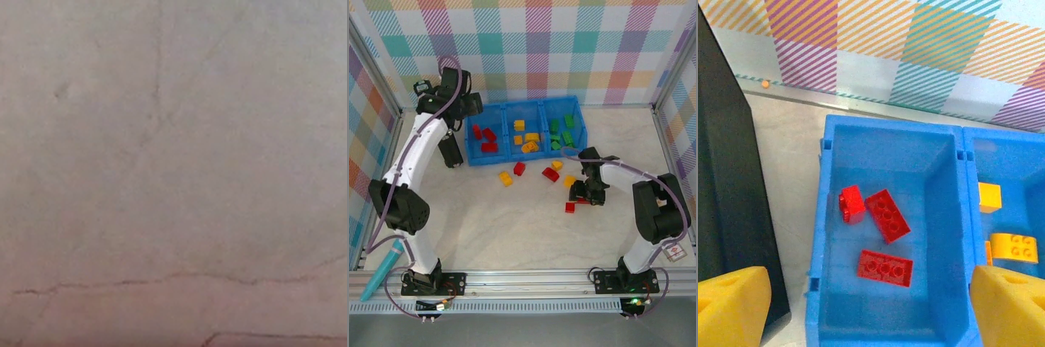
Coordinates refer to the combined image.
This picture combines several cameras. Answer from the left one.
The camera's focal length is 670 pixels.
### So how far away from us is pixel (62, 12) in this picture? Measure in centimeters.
Maybe 7.2 cm.

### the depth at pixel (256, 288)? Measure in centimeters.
I'd say 8.1 cm.

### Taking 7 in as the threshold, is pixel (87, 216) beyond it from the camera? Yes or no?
no

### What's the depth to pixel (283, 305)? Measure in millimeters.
Roughly 82 mm.

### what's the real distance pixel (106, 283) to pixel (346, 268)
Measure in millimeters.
It comes to 29 mm.

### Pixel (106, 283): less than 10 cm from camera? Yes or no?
yes

